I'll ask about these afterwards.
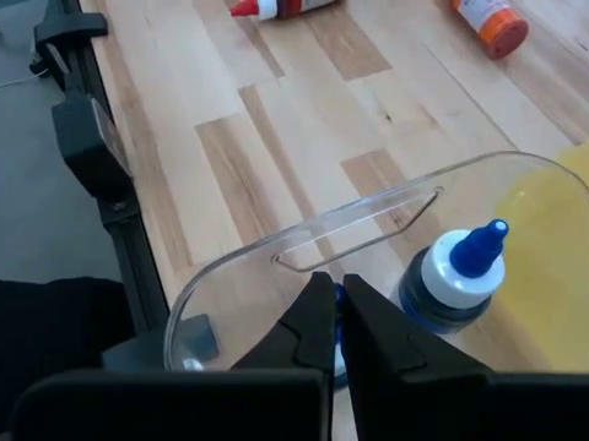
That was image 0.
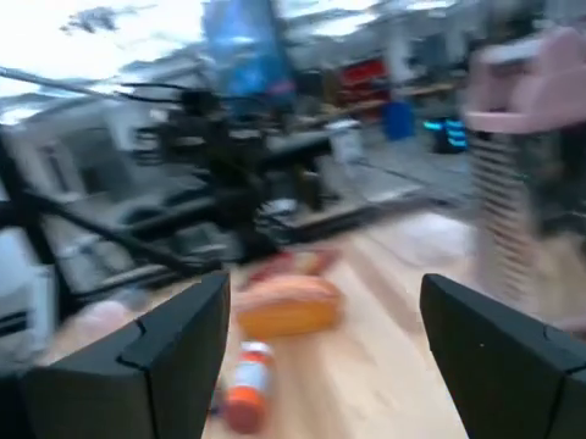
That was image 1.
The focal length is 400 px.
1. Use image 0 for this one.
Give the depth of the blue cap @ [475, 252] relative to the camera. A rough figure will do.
approx. 13 cm
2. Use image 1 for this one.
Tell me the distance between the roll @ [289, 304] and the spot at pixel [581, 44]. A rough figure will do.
approx. 36 cm
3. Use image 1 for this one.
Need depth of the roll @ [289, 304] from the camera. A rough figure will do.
approx. 46 cm
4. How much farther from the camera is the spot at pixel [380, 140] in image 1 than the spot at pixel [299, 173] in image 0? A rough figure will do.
466 cm
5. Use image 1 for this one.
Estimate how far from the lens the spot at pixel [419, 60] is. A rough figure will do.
approx. 480 cm
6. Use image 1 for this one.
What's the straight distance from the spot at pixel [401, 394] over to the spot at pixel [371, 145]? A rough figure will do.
approx. 481 cm
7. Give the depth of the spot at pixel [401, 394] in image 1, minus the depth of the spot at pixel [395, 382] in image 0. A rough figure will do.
28 cm
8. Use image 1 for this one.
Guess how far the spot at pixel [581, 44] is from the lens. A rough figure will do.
approx. 29 cm
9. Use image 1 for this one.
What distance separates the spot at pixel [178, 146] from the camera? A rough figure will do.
approx. 57 cm
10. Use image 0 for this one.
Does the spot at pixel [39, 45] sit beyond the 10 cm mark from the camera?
yes
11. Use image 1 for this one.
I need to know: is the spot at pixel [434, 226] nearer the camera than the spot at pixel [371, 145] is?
yes
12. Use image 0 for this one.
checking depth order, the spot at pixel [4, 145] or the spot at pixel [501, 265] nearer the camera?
the spot at pixel [501, 265]
